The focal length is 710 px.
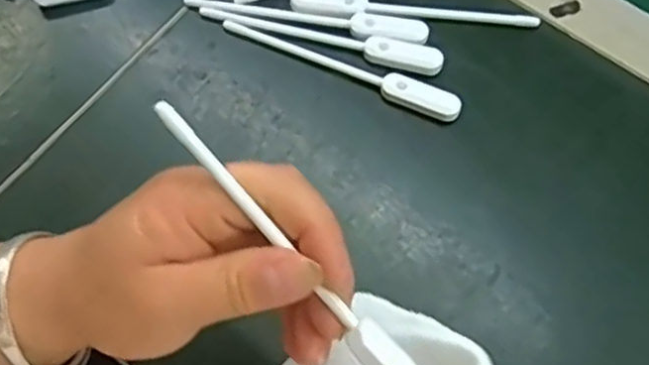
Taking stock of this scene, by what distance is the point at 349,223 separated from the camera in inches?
14.61

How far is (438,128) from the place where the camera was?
0.39m

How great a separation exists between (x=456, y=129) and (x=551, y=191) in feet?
0.20

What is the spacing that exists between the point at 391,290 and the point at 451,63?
13.6cm

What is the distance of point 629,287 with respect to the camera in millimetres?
358

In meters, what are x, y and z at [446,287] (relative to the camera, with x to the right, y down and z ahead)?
(0.061, 0.053, 0.361)

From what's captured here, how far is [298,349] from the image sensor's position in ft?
0.85

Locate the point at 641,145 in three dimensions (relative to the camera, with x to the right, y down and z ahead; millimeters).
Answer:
(171, -20, 391)

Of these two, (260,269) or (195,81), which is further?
(195,81)

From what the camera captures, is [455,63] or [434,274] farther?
[455,63]

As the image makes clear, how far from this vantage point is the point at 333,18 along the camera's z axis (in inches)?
16.15

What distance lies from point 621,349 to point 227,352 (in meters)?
0.19

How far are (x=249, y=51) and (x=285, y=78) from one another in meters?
0.03

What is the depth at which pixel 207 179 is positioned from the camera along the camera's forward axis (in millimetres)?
236

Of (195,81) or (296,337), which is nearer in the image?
(296,337)

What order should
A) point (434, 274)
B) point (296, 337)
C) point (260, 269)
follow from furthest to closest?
1. point (434, 274)
2. point (296, 337)
3. point (260, 269)

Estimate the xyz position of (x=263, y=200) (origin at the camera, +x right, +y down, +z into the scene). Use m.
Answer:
(-0.020, 0.006, 0.231)

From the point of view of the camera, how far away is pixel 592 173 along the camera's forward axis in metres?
0.39

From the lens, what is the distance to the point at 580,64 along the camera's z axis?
412 mm

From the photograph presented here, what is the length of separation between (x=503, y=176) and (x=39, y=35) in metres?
0.37

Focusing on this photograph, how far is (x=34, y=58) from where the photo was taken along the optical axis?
55.4cm

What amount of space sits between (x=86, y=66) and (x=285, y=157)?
0.25 m

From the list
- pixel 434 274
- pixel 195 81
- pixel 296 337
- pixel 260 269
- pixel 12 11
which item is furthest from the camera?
pixel 12 11
